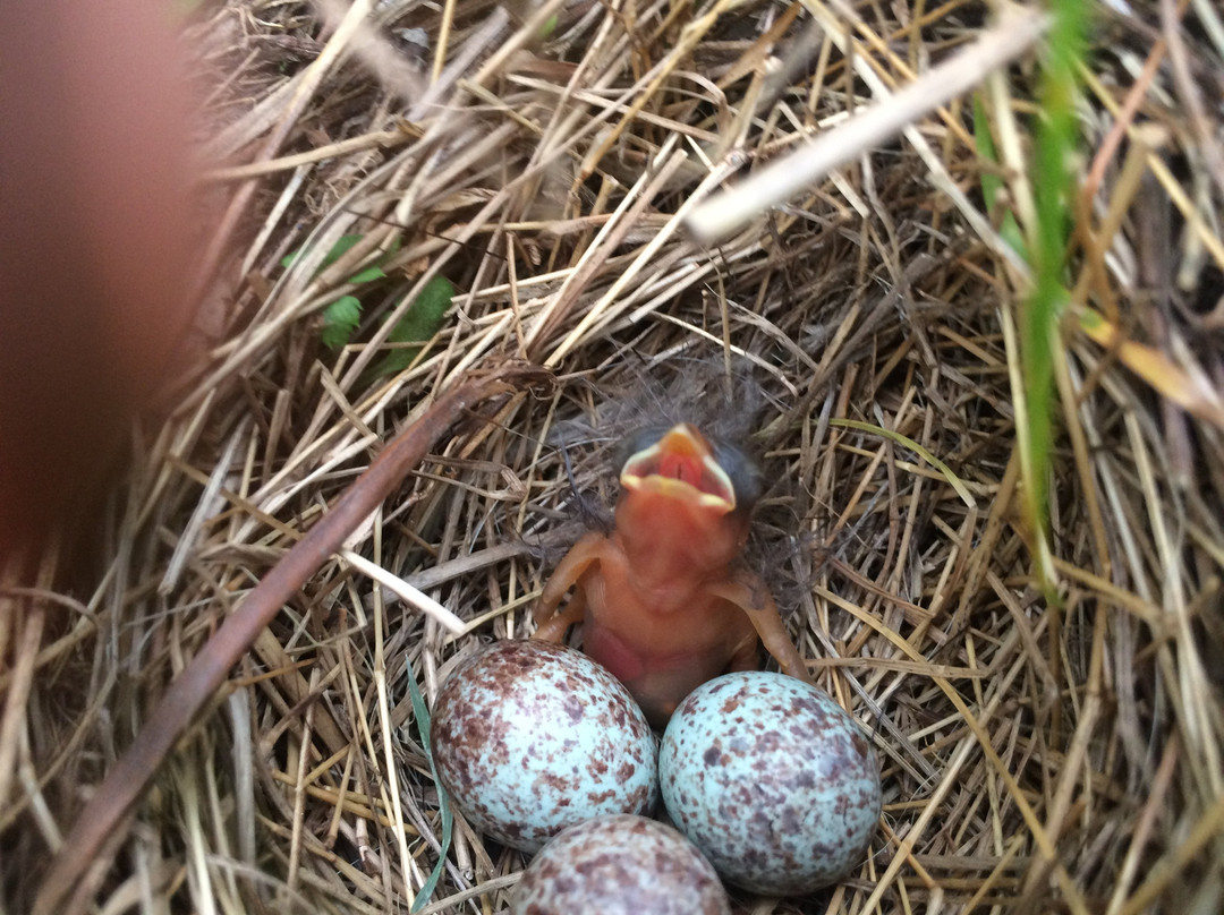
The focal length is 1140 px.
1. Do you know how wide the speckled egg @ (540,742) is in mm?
16
